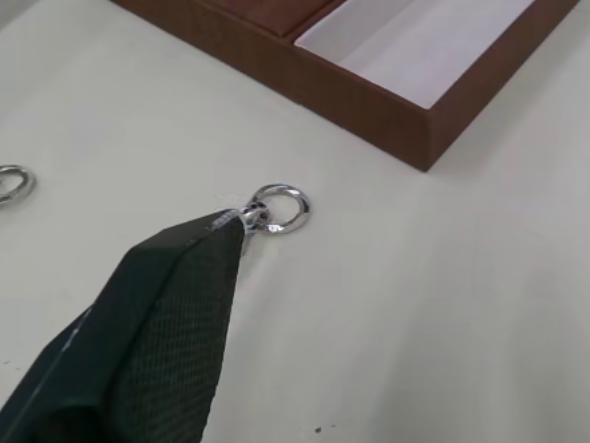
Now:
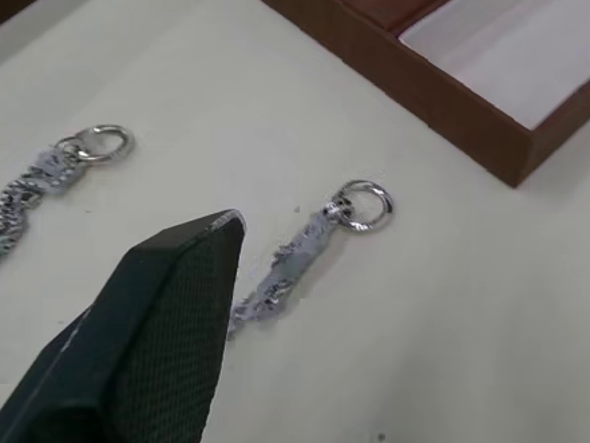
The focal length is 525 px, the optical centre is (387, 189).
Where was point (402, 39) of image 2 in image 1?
[298, 43]
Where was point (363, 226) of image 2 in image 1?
[281, 227]
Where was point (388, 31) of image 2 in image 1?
[283, 37]
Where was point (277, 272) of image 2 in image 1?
hidden
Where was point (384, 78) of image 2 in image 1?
[288, 85]
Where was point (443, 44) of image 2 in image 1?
[342, 47]
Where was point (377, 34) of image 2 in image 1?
[274, 42]
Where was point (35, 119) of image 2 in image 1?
out of view
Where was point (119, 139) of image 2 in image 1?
[19, 178]
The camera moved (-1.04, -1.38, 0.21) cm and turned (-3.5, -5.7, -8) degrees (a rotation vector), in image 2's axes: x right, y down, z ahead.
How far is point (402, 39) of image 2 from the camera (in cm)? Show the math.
Same point in image 1: (298, 43)
Lens distortion: small
Corrected for the turn = (298, 43) rotated by (3.5, 5.7, 8) degrees = (373, 2)
Parallax in y = 2 - 39 = -37 px
Pixels from centre = 2 - 189 = -187 px
Depth = (focal length × move down - pixels from centre × move ahead) / parallax = (525 × (-1.38) - (-187) × 0.21) / (-37) = (-724.5 - (-39.27)) / (-37) = -685.23 / (-37) = 18.5 cm
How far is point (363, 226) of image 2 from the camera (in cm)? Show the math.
Same point in image 1: (281, 227)
Lens distortion: small
Corrected for the turn = (281, 227) rotated by (3.5, 5.7, 8) degrees = (333, 183)
Parallax in y = 183 - 226 = -43 px
Pixels from centre = 183 - 189 = -6 px
Depth = (focal length × move down - pixels from centre × move ahead) / parallax = (525 × (-1.38) - (-6) × 0.21) / (-43) = (-724.5 - (-1.26)) / (-43) = -723.24 / (-43) = 16.8 cm
